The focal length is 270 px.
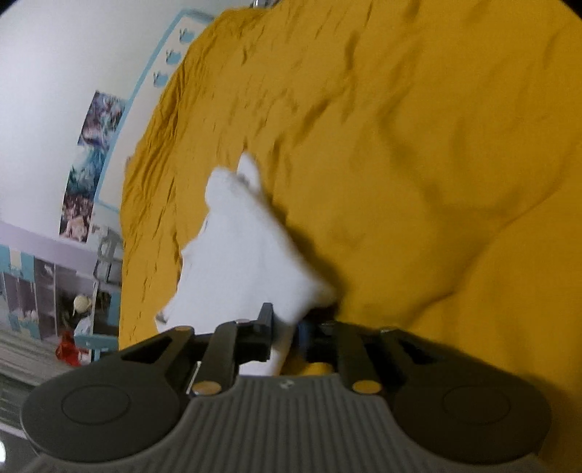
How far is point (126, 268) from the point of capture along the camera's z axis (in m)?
1.437

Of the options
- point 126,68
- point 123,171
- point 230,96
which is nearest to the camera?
point 230,96

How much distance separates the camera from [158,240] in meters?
0.967

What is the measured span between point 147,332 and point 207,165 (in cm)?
49.0

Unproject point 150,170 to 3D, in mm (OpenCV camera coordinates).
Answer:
(-817, -449, 1444)

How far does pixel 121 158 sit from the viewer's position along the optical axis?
1.732m

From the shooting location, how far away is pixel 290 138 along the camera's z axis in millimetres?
267

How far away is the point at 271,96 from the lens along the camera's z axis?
15.28 inches

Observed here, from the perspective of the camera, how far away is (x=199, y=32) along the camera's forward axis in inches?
54.18

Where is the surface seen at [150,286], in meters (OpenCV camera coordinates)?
(-0.446, 0.132, 0.807)

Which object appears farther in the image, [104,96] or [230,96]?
[104,96]

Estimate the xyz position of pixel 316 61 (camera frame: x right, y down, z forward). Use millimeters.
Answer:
(36, -235, 292)

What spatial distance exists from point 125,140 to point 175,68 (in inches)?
25.26

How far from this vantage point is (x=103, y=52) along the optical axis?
1231 mm

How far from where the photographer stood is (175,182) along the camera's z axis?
3.382 feet

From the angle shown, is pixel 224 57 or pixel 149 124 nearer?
pixel 224 57

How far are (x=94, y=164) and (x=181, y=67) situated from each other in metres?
1.041

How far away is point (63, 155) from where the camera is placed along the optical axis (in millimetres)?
1538

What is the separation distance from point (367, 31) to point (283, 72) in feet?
0.636

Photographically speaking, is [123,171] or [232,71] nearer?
[232,71]

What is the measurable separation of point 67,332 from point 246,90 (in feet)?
10.528

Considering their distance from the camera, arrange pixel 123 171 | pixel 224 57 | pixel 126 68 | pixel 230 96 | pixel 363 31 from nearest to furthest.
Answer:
pixel 363 31
pixel 230 96
pixel 224 57
pixel 126 68
pixel 123 171

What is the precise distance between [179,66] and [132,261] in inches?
48.68
